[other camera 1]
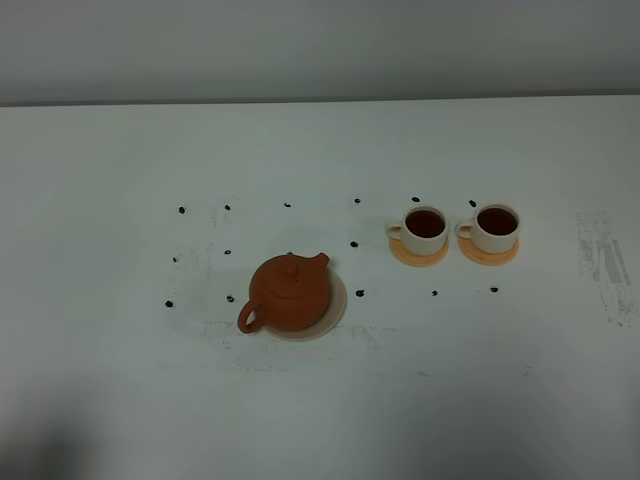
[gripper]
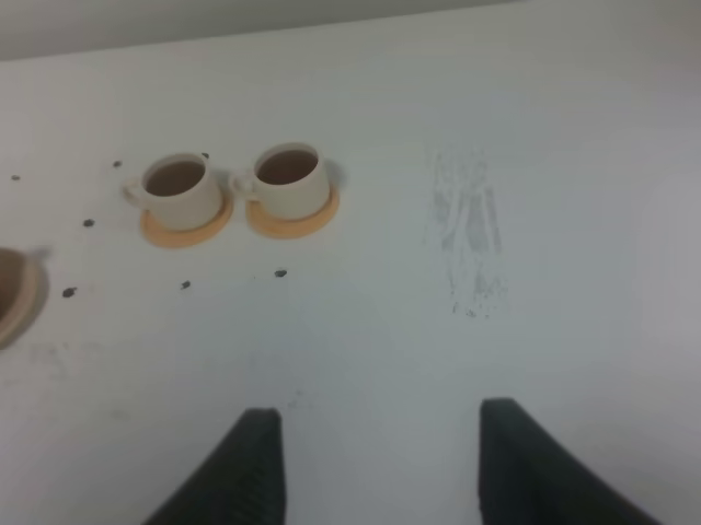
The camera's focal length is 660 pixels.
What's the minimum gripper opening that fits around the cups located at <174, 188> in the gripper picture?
5.6cm
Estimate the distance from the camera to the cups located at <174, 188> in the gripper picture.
51.9cm
